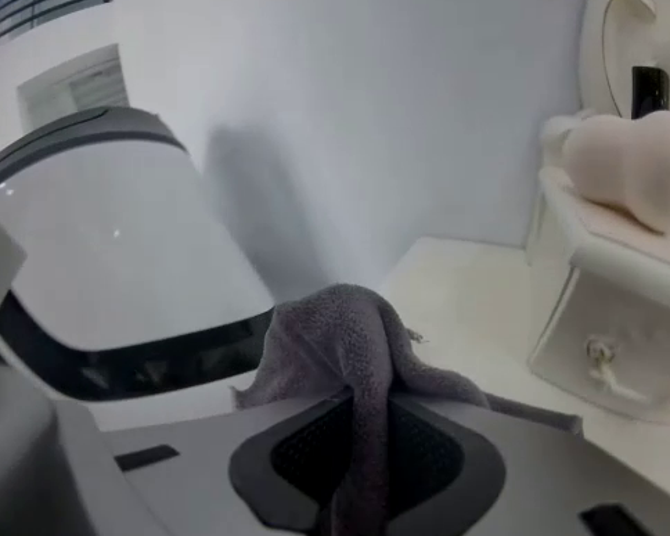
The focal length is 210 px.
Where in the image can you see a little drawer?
(643, 335)

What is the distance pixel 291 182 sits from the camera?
32.7 cm

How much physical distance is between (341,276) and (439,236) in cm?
19.1

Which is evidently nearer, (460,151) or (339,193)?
(460,151)

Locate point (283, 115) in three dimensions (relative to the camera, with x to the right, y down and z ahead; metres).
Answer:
(-0.079, -0.216, 0.268)

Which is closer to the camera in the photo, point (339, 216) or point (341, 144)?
point (341, 144)

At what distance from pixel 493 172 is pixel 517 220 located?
0.052m

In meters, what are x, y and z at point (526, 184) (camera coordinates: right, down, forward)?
(0.164, -0.079, 0.133)

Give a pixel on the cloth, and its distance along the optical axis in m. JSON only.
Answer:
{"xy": [339, 335], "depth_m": 0.100}

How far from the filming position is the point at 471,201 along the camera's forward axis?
0.582ft

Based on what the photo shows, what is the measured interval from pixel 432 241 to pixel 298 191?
21.9cm

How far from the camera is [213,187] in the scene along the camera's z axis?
52.4 centimetres

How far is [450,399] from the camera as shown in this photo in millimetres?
76

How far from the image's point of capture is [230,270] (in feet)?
0.984

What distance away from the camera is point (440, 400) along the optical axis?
0.252ft

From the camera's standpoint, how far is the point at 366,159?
0.230 metres

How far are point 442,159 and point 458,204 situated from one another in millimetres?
48

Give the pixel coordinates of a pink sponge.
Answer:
(627, 162)

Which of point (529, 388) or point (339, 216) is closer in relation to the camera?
point (529, 388)

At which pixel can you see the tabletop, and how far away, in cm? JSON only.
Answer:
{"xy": [478, 295], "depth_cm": 14.2}

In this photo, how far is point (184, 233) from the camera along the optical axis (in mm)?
240
